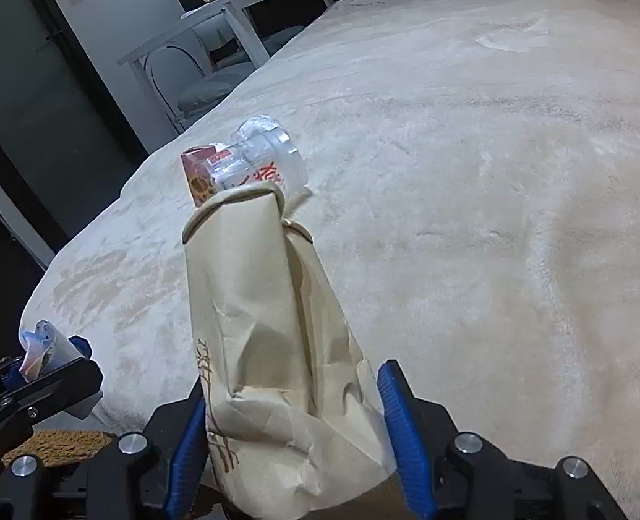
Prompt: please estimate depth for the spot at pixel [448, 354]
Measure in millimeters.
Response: Roughly 185 mm.

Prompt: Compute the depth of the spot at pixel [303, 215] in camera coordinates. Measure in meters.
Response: Roughly 0.308 m.

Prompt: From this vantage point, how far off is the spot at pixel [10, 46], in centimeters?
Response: Roughly 100.6 cm.

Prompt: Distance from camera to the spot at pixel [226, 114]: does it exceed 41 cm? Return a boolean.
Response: True

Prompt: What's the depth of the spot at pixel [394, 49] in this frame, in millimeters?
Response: Roughly 558 mm.

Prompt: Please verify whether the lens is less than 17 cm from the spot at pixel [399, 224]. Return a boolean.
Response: False

